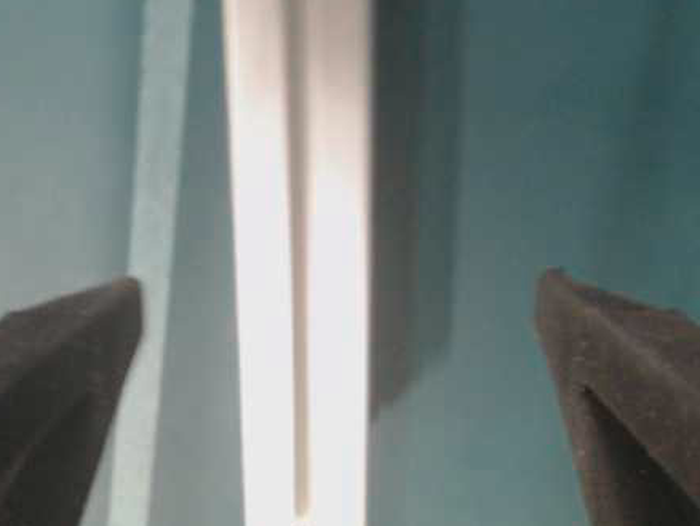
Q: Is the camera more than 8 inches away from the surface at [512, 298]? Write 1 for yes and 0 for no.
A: 1
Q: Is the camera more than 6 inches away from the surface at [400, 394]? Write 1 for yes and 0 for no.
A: 1
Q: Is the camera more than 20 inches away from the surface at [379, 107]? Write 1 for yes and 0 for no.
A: 0
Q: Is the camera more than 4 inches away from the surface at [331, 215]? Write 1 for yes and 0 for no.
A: 1
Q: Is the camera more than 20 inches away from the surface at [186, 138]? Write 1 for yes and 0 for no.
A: 0
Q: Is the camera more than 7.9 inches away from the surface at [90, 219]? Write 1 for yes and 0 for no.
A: 1
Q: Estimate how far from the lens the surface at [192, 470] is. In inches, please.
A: 12.2
